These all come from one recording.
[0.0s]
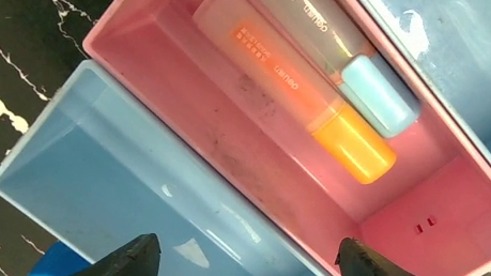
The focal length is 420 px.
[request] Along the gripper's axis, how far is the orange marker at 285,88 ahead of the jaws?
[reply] 78 mm
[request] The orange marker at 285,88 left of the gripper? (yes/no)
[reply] No
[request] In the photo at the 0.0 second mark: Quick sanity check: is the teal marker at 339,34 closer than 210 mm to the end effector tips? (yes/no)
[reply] Yes
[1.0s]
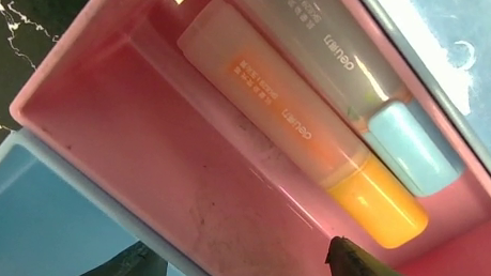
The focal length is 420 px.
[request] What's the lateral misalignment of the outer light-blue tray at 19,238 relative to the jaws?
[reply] Left: 88 mm
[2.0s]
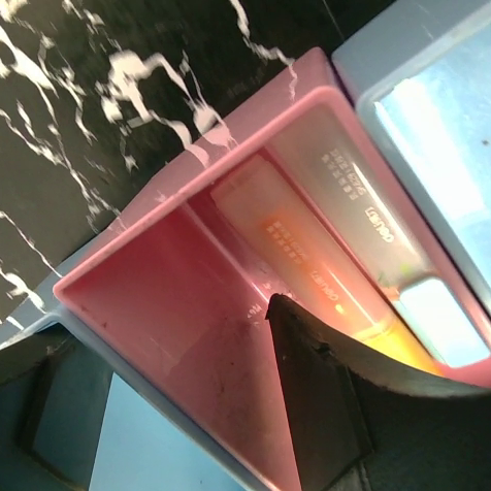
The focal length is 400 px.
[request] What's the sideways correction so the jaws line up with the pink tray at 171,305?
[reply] Left: 8 mm
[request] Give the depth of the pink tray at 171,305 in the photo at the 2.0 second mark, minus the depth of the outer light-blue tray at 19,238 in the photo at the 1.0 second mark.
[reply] -36 mm
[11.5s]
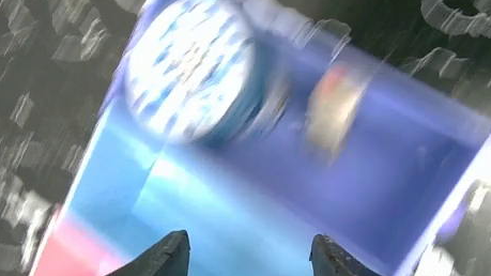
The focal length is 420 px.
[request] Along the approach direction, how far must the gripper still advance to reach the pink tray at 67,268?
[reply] 55 mm
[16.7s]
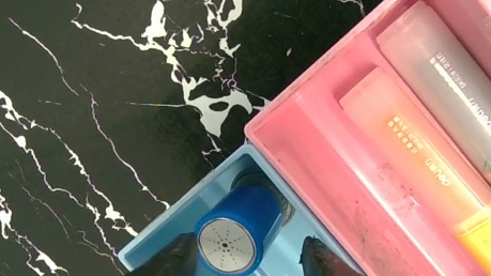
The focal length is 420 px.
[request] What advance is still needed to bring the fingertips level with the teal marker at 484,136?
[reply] 41 mm
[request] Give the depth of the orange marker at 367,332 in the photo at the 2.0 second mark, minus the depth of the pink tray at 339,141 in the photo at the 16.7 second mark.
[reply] -39 mm
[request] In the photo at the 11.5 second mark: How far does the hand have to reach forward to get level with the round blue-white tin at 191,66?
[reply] 85 mm
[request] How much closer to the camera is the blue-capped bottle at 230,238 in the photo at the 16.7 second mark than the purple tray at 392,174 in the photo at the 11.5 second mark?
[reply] 83 mm
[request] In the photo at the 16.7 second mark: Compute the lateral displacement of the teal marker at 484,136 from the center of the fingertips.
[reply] Right: 92 mm
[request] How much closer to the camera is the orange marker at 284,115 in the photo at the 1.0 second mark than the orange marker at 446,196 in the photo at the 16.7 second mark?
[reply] 26 mm
